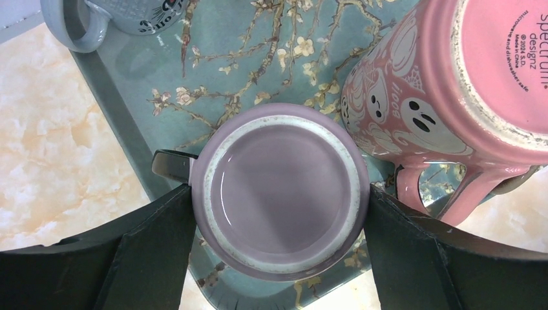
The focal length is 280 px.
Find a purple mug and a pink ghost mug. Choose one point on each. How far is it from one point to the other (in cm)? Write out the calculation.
Purple mug: at (281, 187), depth ≈ 12.1 cm
Pink ghost mug: at (452, 84), depth ≈ 9.7 cm
Gap across the image ≈ 7.1 cm
Depth gap = 12.1 − 9.7 = 2.4 cm
Straight-line distance = √(gap across the image² + depth gap²) = √(7.1² + 2.4²) = 7.5 cm
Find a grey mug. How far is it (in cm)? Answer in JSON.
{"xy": [129, 15], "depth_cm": 19.1}
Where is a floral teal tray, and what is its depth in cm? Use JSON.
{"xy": [214, 72], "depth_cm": 21.1}
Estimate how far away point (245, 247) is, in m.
0.12
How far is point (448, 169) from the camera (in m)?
0.22
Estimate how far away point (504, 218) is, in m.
0.22
